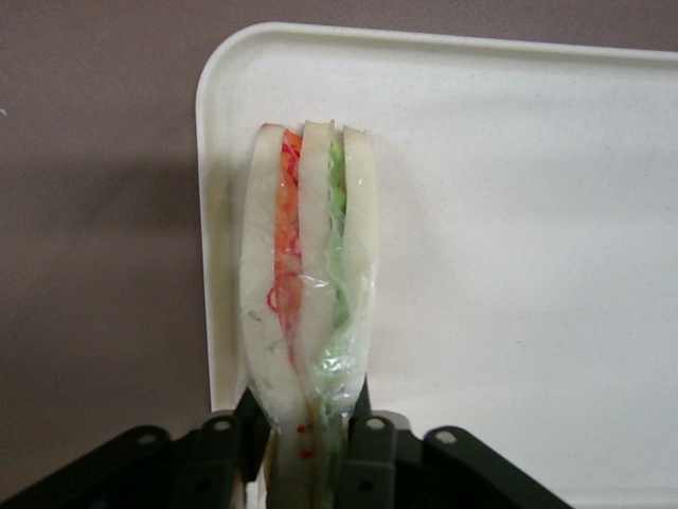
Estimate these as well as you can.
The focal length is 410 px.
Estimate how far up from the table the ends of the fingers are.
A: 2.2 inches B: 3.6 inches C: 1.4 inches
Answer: A: 2.2 inches
